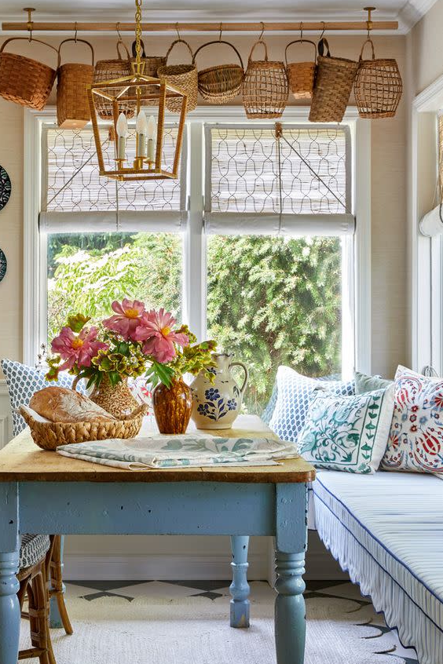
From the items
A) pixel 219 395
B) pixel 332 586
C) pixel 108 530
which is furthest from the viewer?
pixel 332 586

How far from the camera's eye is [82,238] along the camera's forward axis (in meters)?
5.16

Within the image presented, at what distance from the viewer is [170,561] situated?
4.84m

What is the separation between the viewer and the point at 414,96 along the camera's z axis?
5085 mm

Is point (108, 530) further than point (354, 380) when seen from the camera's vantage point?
No

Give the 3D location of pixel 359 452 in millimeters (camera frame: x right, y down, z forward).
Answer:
(587, 515, 4413)

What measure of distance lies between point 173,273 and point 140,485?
9.02ft

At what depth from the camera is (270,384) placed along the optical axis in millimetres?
5237

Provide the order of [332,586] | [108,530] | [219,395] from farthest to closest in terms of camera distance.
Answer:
1. [332,586]
2. [219,395]
3. [108,530]

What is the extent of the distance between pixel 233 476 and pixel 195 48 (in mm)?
3179

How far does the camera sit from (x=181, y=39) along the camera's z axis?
16.6ft

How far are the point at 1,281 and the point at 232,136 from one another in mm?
1367

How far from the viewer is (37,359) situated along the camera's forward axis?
5.05 metres

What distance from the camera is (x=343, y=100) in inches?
192

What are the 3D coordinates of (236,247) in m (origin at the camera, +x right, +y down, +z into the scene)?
(0.07, -0.43, 5.22)

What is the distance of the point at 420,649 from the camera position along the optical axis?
2748mm

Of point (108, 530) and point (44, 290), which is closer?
point (108, 530)

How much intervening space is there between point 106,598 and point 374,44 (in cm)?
299

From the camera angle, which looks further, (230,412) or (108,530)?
(230,412)

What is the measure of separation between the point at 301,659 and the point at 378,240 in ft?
9.84

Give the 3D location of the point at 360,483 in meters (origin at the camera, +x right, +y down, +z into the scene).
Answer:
(0.56, 0.61, 4.17)

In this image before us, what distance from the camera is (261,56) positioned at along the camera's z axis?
513 centimetres

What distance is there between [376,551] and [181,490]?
38.4 inches
